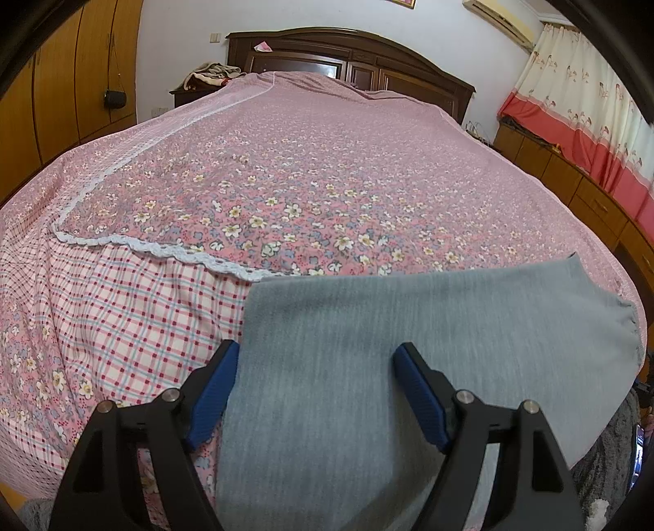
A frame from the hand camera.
(1) How far is the pink floral bed seen at (286, 172) from the point at (336, 456)?
Solution: 22.0 centimeters
(2) Is it the case that the point at (473, 370) is closer to the camera than the pink floral bed seen at (286, 172)? (yes/no)
Solution: yes
(3) the depth at the point at (293, 186)?
Solution: 20.0 centimeters
